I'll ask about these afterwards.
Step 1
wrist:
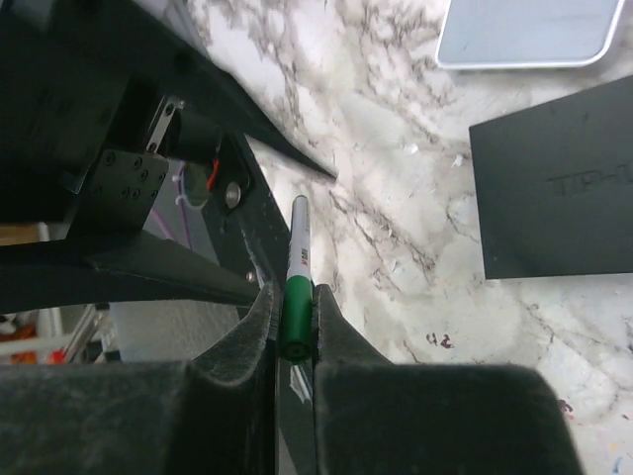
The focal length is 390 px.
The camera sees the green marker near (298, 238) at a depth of 18.9cm.
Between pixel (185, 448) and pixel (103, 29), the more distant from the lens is pixel (103, 29).
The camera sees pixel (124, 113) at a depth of 17.1cm.
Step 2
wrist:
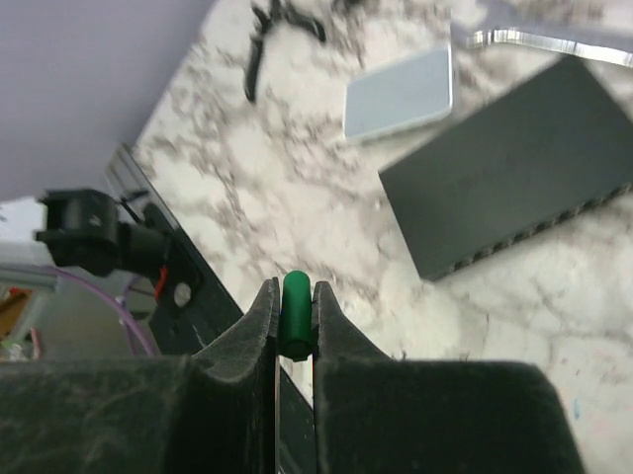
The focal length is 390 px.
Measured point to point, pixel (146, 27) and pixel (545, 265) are 66.5cm apart.
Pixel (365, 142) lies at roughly 37.2cm from the camera.
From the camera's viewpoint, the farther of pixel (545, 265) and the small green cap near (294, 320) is pixel (545, 265).
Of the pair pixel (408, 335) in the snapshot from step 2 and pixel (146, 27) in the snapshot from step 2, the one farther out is pixel (146, 27) in the snapshot from step 2.
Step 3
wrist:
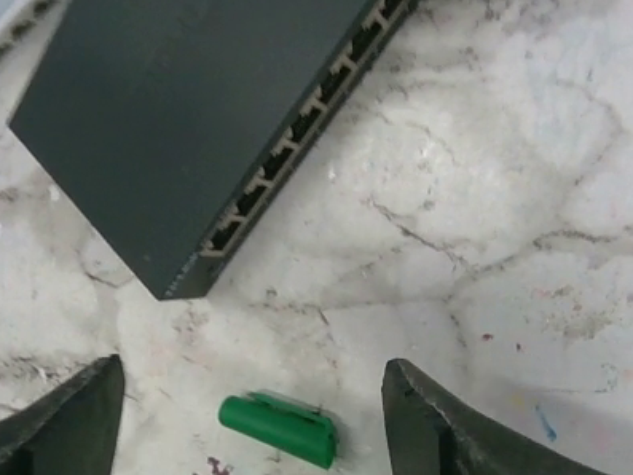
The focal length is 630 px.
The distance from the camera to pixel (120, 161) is 21.0cm.
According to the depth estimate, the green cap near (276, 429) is 19.6cm from the camera.
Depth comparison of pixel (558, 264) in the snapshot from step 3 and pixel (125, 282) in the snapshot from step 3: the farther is pixel (125, 282) in the snapshot from step 3.
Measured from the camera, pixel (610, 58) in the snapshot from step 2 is 26.3cm away.
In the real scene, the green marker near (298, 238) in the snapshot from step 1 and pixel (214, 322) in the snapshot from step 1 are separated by 34.8cm, point to point.
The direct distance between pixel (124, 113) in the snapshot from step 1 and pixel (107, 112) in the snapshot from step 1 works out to 3.1cm.
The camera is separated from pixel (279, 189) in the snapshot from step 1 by 41.7cm.
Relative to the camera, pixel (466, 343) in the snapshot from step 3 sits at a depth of 18.2cm.
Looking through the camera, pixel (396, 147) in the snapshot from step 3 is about 19.4cm away.
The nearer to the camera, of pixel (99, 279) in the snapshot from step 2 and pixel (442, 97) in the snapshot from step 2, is pixel (442, 97) in the snapshot from step 2.
